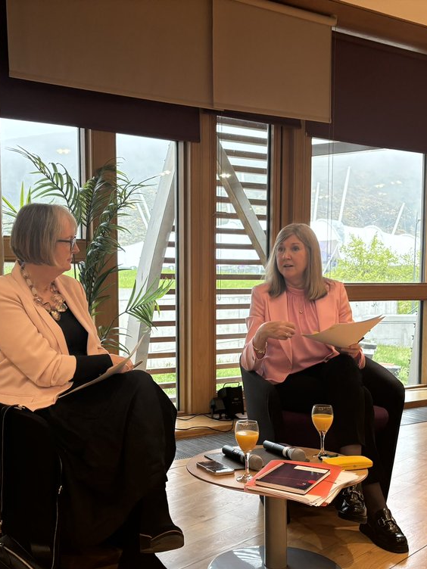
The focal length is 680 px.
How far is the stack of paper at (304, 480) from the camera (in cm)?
201.4
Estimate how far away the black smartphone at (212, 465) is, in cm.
221.5
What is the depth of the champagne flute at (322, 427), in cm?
234.0
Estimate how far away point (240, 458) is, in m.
2.326
